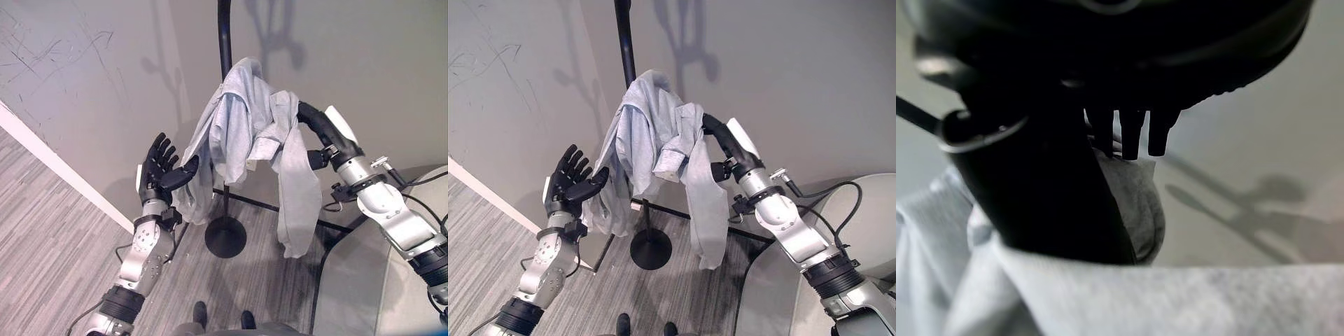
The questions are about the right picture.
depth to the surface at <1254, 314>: 3.1 inches
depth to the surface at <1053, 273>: 3.1 inches
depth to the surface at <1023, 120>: 2.4 inches
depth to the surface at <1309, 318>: 3.1 inches
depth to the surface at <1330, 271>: 3.5 inches
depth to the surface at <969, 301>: 3.7 inches
